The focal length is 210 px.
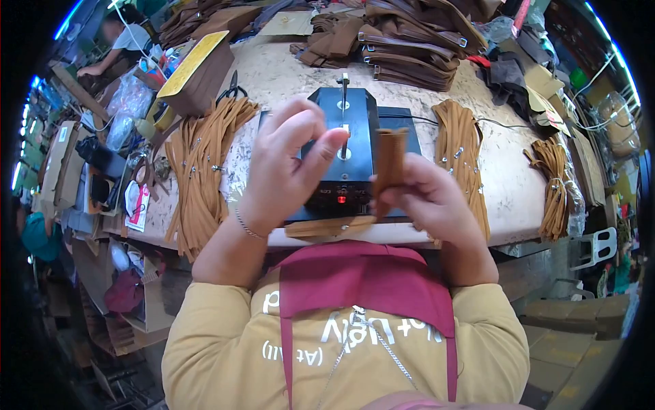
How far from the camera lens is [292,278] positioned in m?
0.25

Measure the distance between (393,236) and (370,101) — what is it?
0.914ft

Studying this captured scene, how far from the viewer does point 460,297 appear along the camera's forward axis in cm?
25.7

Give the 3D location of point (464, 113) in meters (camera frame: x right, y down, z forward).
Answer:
(0.365, -0.247, 0.460)

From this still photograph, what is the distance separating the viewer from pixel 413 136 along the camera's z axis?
487 mm

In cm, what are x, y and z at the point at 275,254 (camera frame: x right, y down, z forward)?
(-14.5, 12.9, 50.3)

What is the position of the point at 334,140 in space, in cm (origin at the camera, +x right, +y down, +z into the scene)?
(0.1, -5.1, 17.1)

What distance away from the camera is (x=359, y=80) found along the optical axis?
555 mm

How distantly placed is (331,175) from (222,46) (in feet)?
2.06

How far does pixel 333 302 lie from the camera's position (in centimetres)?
20.8

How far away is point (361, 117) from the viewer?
319 mm

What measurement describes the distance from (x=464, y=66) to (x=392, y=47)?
0.45 m

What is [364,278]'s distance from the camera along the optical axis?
0.24m

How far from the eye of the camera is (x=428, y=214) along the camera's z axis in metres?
0.20

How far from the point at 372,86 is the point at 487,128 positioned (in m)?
0.41

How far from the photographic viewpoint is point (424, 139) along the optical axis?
1.666 ft

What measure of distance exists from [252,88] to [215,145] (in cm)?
23.6

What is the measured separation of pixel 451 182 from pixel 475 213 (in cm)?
33.9
